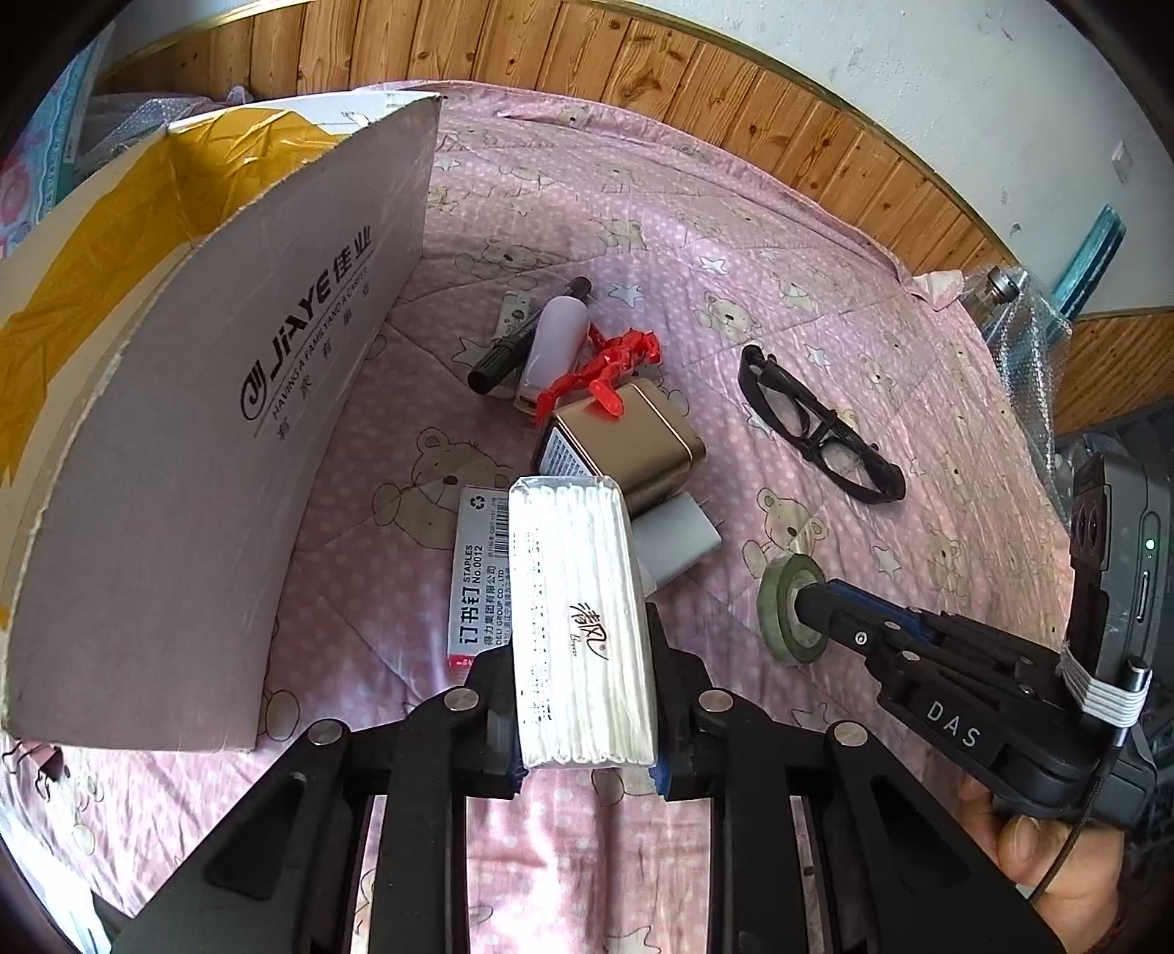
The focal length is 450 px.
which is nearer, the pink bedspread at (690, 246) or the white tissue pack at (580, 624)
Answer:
The white tissue pack is nearer the lens.
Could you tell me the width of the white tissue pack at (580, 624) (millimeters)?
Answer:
23 millimeters
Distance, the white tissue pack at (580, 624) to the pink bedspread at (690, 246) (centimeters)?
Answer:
39.9 centimeters
